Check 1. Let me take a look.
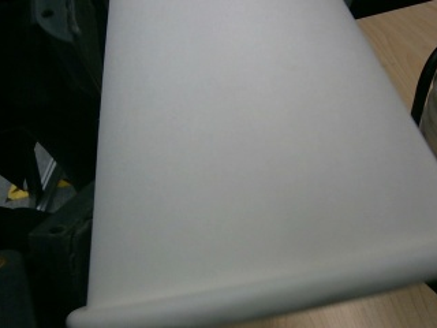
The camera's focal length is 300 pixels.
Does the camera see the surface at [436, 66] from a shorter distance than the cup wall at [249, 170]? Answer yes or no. no
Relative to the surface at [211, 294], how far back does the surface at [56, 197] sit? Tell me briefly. 116.6 cm.
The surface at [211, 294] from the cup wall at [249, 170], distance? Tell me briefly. Looks like 2.5 cm.
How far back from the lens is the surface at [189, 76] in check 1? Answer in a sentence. It's 7.0 cm away.
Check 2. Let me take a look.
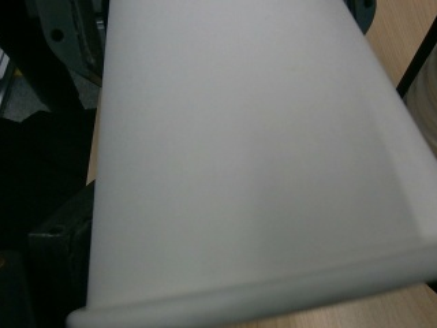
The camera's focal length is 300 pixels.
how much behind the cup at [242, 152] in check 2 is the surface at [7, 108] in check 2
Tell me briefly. Something like 101.5 cm.
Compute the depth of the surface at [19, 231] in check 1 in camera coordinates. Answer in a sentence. I'd say 30.5 cm.
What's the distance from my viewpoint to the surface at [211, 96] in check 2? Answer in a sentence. The camera is 6.8 cm from the surface at [211, 96] in check 2.
